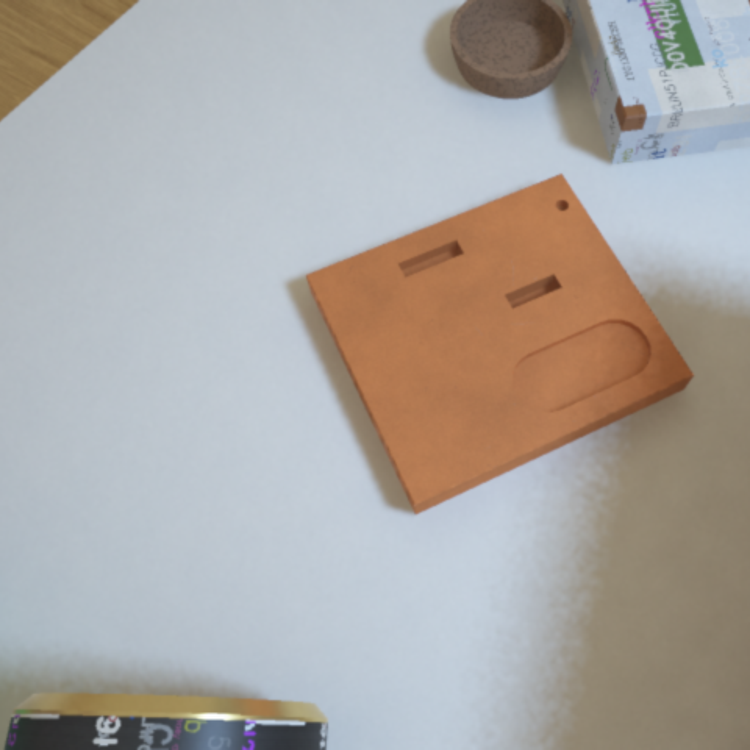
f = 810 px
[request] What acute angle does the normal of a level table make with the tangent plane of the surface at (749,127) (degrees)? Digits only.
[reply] 0
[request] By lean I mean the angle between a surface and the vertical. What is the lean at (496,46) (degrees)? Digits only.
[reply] 90
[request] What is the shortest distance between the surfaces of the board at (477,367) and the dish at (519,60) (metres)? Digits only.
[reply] 0.052
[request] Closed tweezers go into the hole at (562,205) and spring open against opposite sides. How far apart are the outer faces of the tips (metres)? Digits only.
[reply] 0.006
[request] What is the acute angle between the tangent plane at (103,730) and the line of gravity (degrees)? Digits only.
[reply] 84
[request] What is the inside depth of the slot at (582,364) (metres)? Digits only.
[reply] 0.004
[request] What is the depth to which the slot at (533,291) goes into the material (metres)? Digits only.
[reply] 0.008
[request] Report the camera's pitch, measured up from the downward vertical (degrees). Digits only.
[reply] 24
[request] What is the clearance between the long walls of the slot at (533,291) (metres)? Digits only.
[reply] 0.007
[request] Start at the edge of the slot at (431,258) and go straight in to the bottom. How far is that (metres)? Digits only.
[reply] 0.006
